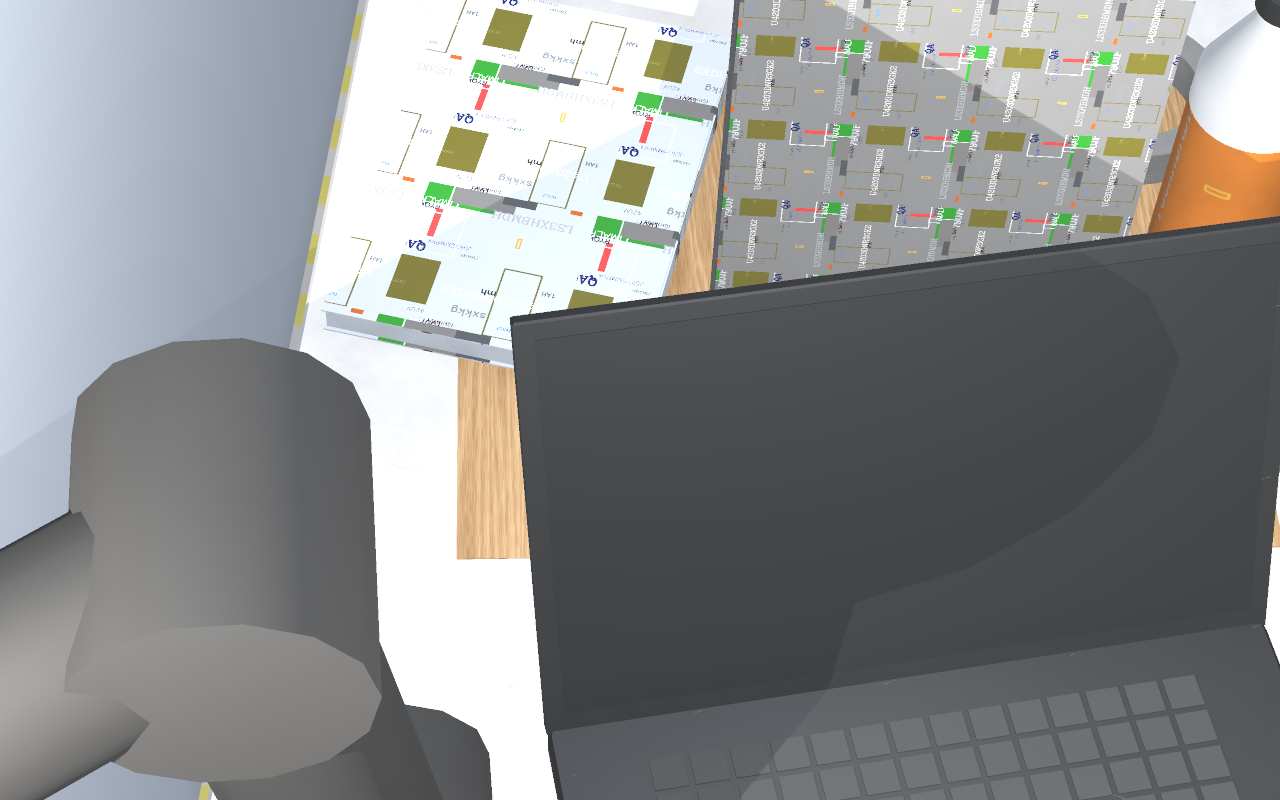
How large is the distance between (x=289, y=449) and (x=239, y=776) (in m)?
0.11

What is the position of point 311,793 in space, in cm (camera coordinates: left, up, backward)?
(10.7, -12.8, -82.2)

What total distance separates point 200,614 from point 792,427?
45.1 cm

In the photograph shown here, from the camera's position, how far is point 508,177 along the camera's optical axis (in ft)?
4.47

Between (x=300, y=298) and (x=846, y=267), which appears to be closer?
(x=846, y=267)

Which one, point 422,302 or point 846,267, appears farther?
point 422,302

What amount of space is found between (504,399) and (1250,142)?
393mm

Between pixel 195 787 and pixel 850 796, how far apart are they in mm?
1083

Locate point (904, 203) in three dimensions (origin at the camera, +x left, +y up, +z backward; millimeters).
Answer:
(-124, 92, -1183)

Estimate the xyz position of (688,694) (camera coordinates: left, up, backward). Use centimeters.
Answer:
(-2.2, -13.7, -117.3)

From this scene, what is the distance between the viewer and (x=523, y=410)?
1.08 meters

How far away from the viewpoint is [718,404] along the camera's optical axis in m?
1.10

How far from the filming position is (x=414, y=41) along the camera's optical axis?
144.2cm

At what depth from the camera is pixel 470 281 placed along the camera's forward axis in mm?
1318

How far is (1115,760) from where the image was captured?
1.17m

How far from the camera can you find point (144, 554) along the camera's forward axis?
0.72 metres

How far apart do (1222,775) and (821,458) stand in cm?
24.2

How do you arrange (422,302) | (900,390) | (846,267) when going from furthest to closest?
(422,302), (846,267), (900,390)

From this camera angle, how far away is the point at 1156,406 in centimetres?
114.3

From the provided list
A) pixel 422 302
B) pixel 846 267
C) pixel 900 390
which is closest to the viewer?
pixel 900 390

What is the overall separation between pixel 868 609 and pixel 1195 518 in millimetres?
159

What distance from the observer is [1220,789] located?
3.811 ft
